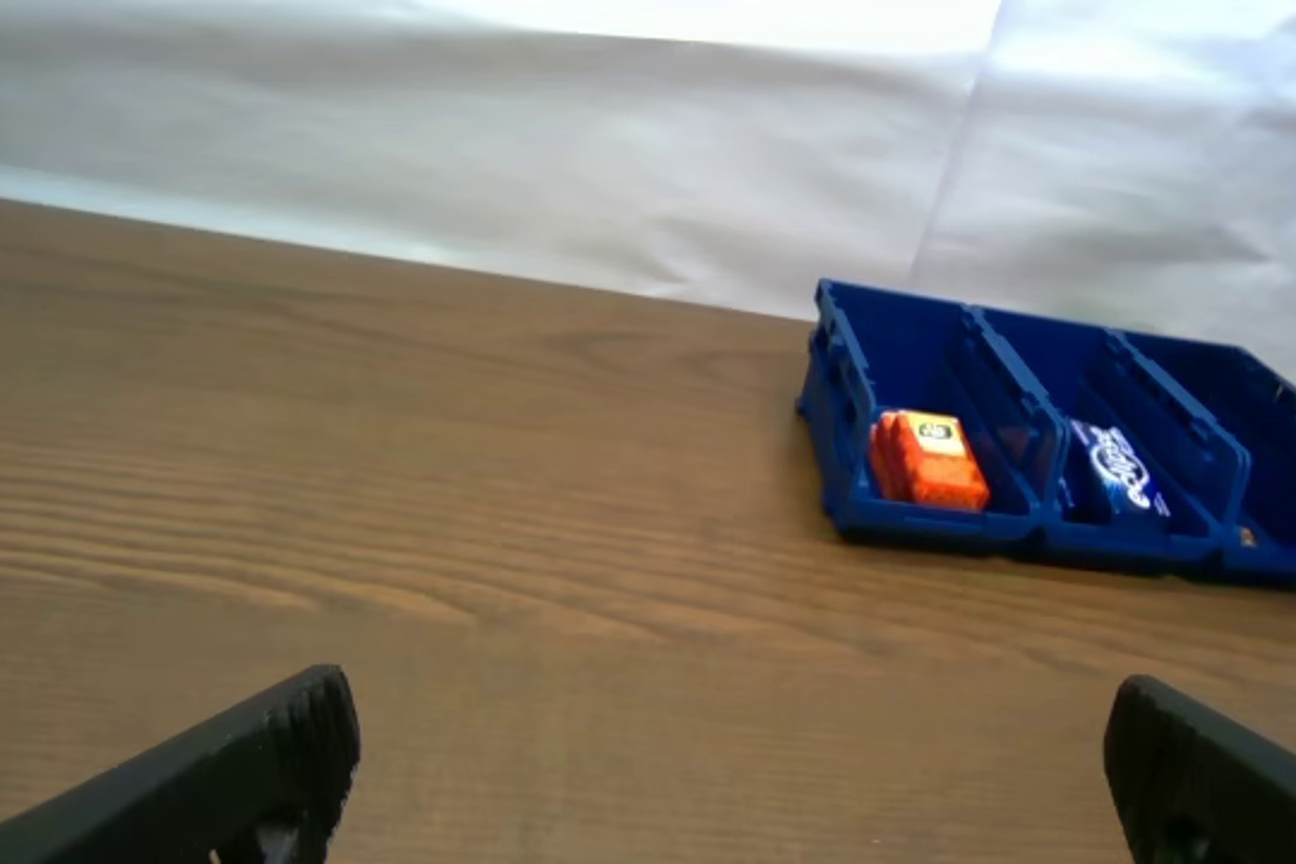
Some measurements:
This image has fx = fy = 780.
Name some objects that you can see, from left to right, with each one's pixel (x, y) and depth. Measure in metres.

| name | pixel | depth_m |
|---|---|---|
| orange snack package | [918, 457] | 0.393 |
| blue snack package | [1105, 481] | 0.402 |

